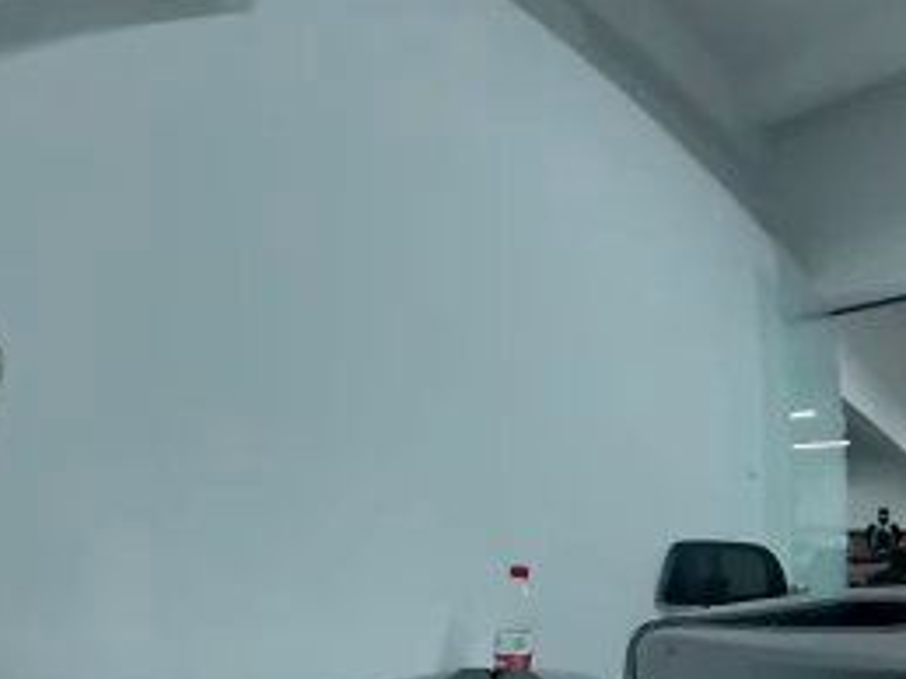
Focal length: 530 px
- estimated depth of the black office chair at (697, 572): 1301 mm.
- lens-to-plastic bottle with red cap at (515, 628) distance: 804 mm.
